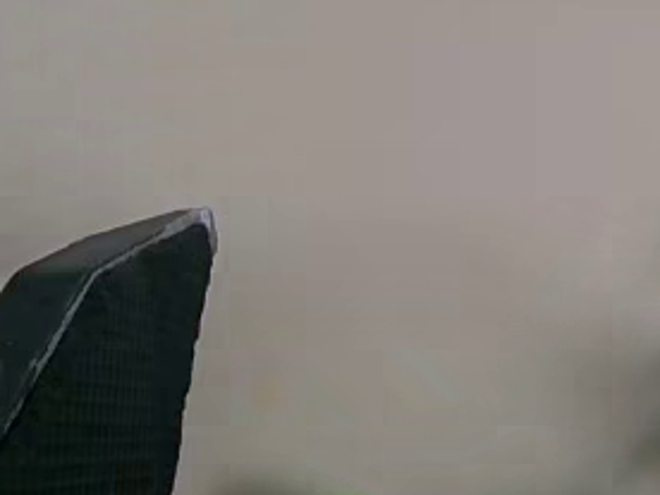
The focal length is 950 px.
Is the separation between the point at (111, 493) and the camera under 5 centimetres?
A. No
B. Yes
A
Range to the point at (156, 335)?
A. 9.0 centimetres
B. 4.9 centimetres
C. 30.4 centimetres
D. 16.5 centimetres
A
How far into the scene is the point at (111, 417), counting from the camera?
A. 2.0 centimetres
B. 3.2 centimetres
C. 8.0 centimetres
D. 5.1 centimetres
C
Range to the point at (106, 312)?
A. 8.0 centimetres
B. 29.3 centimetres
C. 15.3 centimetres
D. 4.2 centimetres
A
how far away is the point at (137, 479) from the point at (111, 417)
0.8 centimetres.
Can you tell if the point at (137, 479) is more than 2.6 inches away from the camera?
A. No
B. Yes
B
